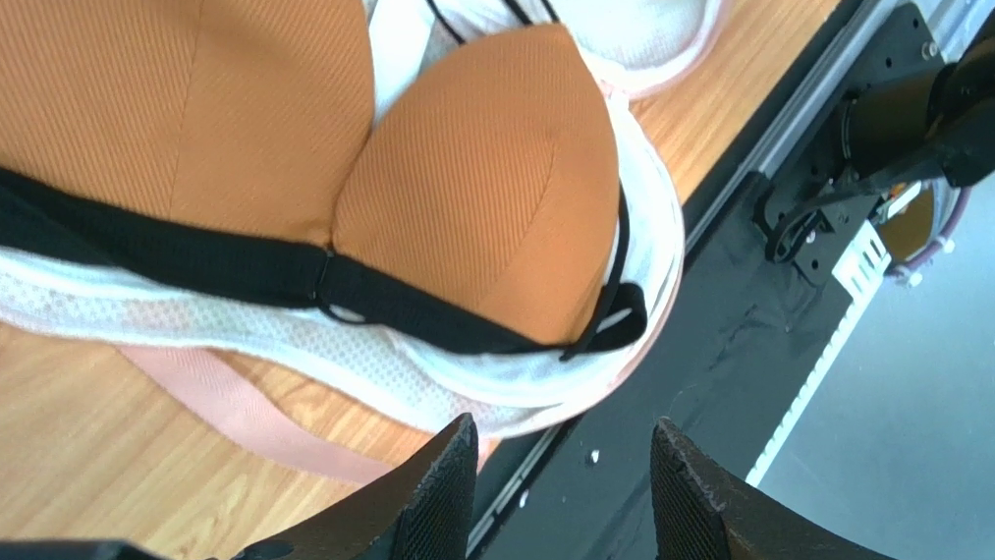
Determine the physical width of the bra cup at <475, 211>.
10.0 cm, roughly.
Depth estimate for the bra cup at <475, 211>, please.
The camera is 24.5 cm from the bra cup at <475, 211>.
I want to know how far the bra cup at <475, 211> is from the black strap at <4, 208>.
Roughly 14.9 cm.
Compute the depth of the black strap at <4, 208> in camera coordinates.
It's roughly 19.7 cm from the lens.
